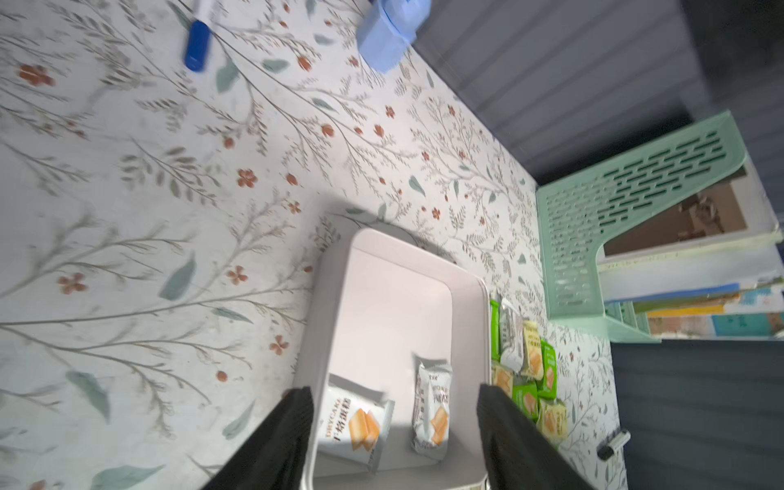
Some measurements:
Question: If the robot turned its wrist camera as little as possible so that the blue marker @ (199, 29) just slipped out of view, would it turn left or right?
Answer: right

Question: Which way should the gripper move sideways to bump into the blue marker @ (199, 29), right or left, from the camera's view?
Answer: left

